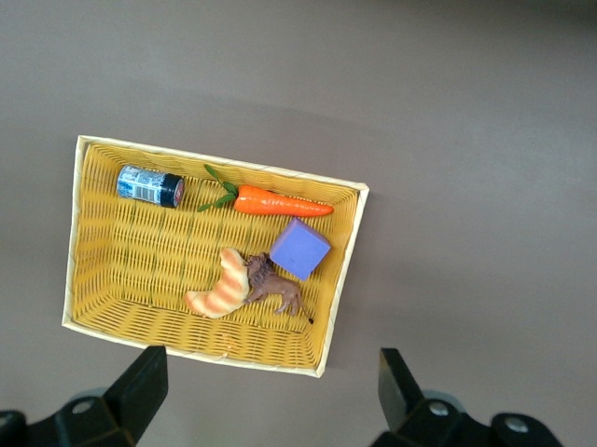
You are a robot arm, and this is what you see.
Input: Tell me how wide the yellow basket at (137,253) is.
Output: I'd estimate 38.2 cm.
